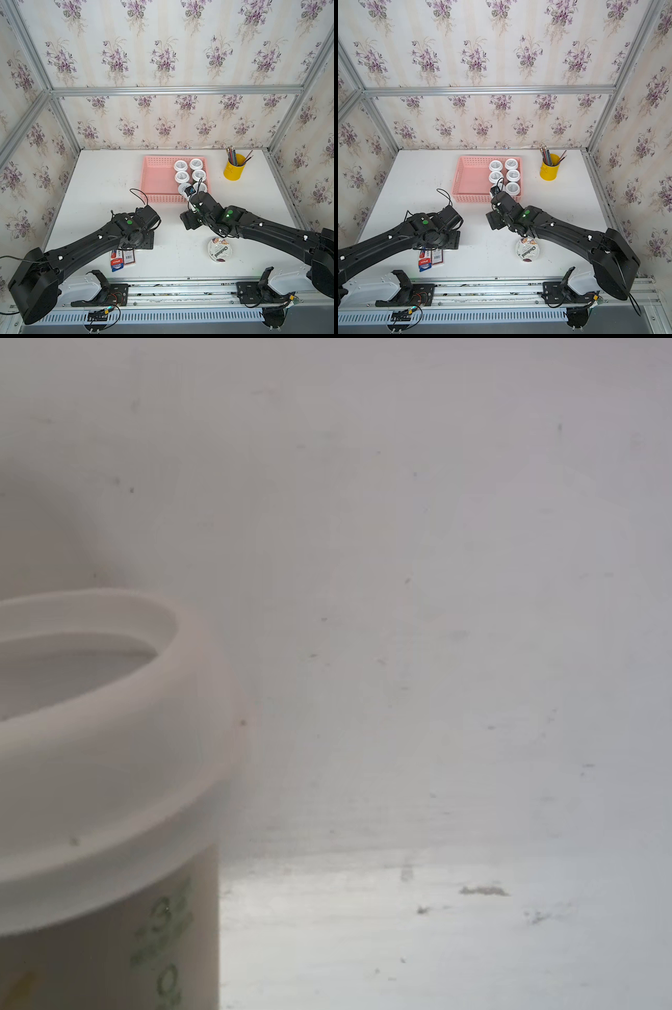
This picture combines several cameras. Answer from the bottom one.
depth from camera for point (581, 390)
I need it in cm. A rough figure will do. 15
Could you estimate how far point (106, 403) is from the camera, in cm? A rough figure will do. 13
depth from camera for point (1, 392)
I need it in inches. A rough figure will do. 5
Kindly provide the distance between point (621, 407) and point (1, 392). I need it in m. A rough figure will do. 0.11
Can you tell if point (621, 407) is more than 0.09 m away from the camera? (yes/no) Yes
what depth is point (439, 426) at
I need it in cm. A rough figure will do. 14
